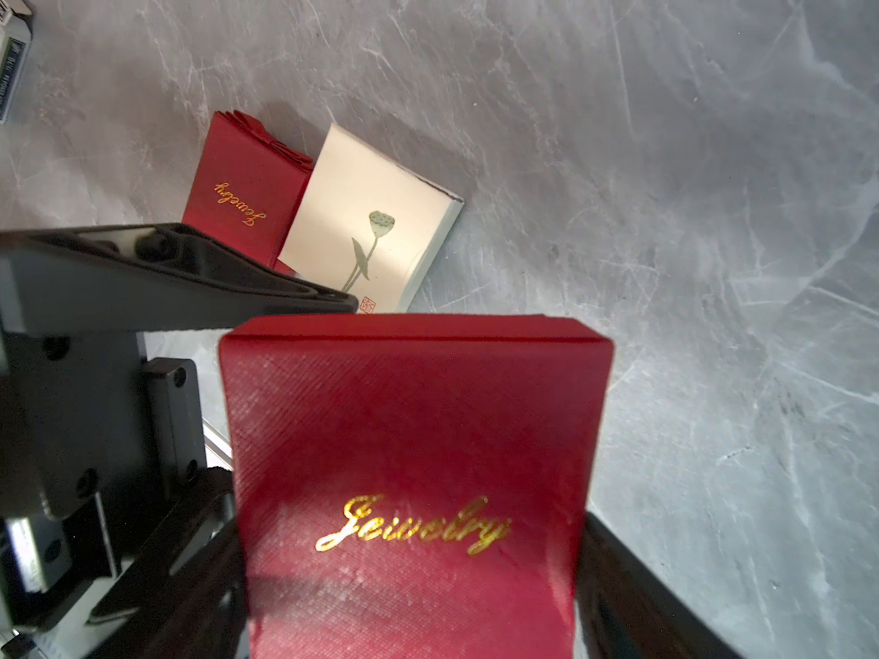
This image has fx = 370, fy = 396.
How far does the hand have to reach forward to get level with the cream booklet? about 6.3 inches
Which ways, and how much each, should the gripper shift so its fingertips land on the red case located at column 429, row 413? 0.1 inches right / 1.5 inches up / 0.1 inches back
For a straight-on approach to the cream booklet, what lateral and vertical repositioning does the gripper need first? 1.0 inches left / 1.6 inches up
